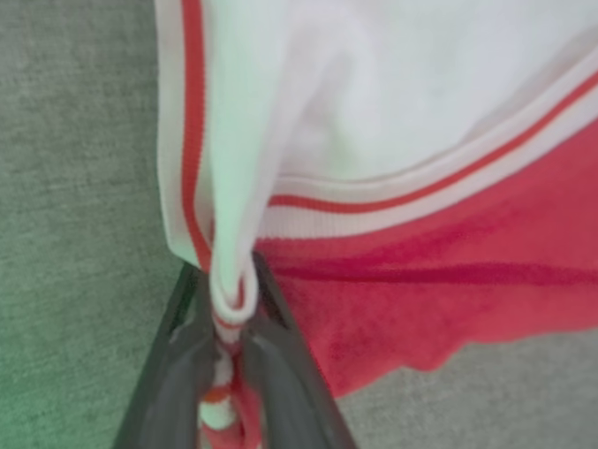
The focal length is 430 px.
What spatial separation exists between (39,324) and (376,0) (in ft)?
0.32

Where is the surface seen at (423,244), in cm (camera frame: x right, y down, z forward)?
(3.0, 0.5, 11.2)

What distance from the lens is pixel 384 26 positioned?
0.09 meters

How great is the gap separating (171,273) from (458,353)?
0.283ft

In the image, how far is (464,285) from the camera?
12.1 centimetres

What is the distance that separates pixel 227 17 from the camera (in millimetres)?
78

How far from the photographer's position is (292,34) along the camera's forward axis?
0.276 feet

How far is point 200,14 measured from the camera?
0.08 m

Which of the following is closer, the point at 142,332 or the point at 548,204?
the point at 142,332

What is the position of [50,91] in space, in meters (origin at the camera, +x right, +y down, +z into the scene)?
(-0.048, -0.026, 0.076)

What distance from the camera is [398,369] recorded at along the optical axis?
0.12 meters

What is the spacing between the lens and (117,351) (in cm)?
9.1

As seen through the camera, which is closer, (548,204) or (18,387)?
(18,387)

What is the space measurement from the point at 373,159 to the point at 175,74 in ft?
0.16

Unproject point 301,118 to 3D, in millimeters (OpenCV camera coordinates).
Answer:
(0, -22, 91)

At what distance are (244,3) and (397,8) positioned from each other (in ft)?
0.12

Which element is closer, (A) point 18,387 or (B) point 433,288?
(A) point 18,387

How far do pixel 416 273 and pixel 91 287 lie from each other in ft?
0.26

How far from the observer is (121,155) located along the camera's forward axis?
0.273 ft

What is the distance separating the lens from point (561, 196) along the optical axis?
0.13 meters

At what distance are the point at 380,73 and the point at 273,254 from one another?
0.150 ft
